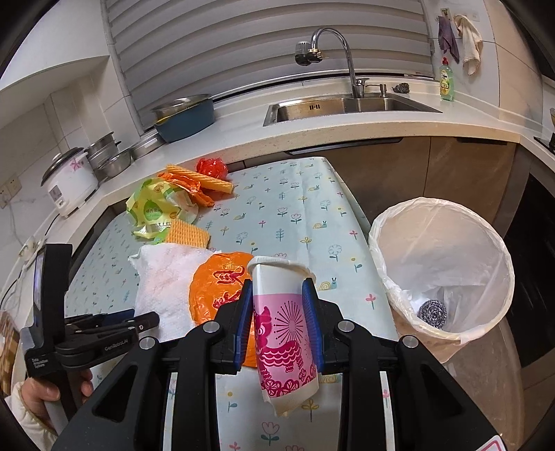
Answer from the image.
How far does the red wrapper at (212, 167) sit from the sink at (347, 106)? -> 705 mm
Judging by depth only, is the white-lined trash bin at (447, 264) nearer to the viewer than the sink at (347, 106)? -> yes
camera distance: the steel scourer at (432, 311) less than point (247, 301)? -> no
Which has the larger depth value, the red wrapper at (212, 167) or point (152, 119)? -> point (152, 119)
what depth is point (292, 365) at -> 89 mm
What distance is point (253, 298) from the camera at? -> 103 mm
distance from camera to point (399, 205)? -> 310 mm
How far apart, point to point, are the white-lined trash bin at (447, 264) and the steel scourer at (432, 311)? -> 105 mm
